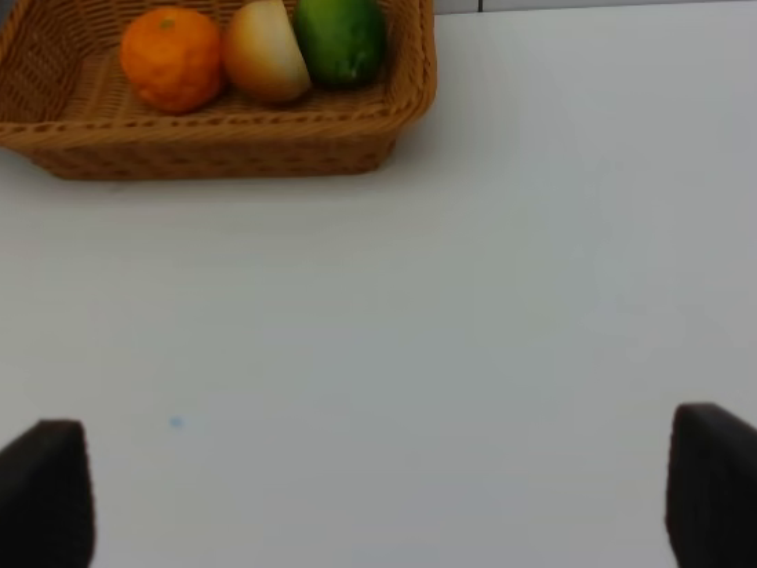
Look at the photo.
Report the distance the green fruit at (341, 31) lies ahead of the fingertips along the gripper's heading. About 43.5 cm.
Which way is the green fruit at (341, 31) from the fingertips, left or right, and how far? Left 0.8 cm.
